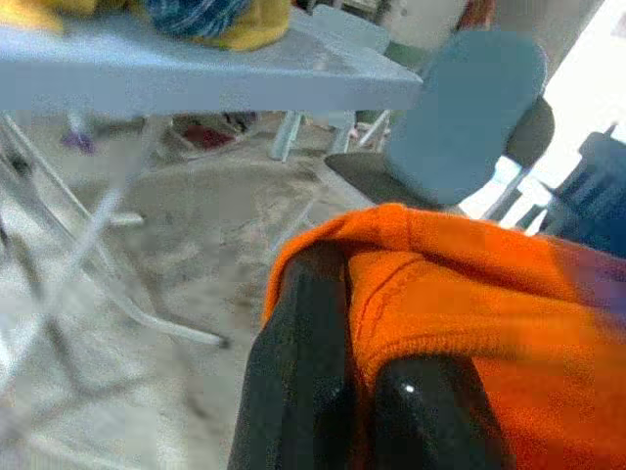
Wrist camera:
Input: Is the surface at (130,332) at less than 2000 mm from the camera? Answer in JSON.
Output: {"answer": true}
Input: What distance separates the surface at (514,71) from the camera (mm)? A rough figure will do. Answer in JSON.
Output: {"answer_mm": 942}
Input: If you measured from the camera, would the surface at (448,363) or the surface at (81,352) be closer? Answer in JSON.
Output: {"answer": "surface at (448,363)"}
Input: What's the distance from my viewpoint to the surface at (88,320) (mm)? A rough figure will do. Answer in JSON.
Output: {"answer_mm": 879}
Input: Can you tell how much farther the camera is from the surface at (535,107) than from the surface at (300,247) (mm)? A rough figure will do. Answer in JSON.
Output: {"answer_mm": 876}
